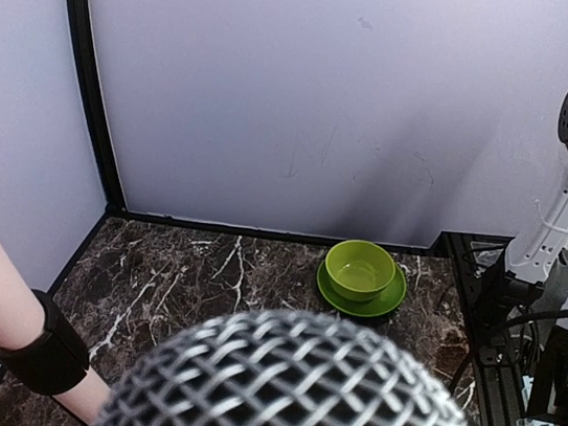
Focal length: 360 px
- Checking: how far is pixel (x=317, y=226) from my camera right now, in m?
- 0.750 m
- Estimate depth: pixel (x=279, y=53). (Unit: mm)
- 541 mm
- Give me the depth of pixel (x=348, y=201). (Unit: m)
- 0.697 m
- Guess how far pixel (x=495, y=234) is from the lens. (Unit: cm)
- 69.7 cm
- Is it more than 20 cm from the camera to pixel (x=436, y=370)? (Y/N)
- Y
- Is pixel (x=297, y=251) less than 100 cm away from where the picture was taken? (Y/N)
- Y
